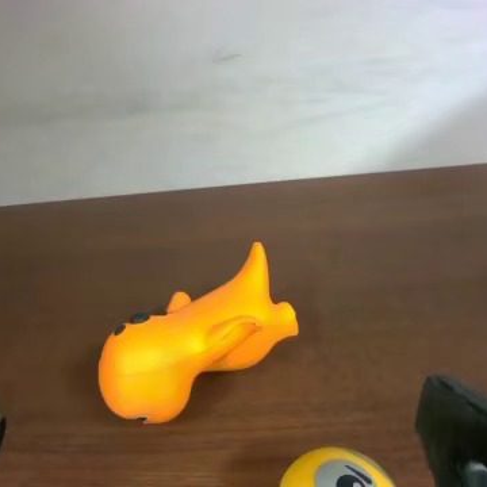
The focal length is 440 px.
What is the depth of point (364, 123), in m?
0.57
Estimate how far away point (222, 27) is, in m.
0.53
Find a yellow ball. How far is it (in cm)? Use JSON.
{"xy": [330, 467], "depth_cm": 19.5}
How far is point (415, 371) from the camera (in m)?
0.30
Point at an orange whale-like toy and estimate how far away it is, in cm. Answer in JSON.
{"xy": [217, 332], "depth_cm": 28.2}
